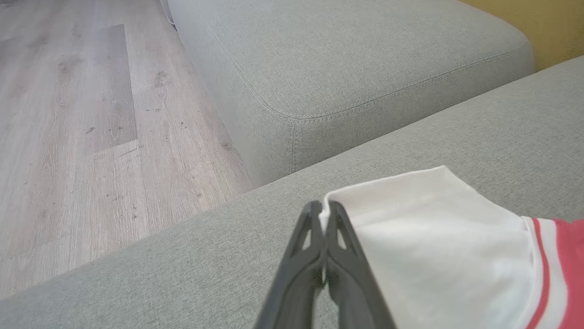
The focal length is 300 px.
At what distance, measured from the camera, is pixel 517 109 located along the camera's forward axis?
0.315m

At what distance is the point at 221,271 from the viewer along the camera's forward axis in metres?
0.217

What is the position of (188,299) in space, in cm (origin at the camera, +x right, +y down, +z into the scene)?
(-7.0, 9.3, 20.5)

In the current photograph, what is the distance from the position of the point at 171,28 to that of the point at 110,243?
4.460 feet

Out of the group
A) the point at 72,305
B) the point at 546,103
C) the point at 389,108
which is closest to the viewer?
the point at 72,305

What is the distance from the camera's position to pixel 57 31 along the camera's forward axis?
1.882 metres

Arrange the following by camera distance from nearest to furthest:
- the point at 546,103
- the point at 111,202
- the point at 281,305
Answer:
the point at 281,305, the point at 546,103, the point at 111,202

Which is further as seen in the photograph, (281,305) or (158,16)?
(158,16)

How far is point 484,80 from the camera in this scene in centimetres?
48.2

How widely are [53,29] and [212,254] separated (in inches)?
91.92

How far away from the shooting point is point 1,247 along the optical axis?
0.752 m

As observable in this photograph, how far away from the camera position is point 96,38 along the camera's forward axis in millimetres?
1719

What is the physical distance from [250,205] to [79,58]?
1675 mm

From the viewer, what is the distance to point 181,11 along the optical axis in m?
0.931

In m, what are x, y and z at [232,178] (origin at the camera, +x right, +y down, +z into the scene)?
(-0.157, 0.037, 0.822)

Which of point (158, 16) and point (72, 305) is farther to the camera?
point (158, 16)

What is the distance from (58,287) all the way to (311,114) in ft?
1.059

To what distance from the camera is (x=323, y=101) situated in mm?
423

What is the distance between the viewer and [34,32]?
6.350 ft

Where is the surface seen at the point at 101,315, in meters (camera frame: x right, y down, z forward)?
(-0.133, 0.105, 0.210)

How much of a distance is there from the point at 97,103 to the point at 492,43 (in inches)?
50.28

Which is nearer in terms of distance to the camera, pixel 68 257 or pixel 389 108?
pixel 389 108

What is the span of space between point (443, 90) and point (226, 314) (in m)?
0.443
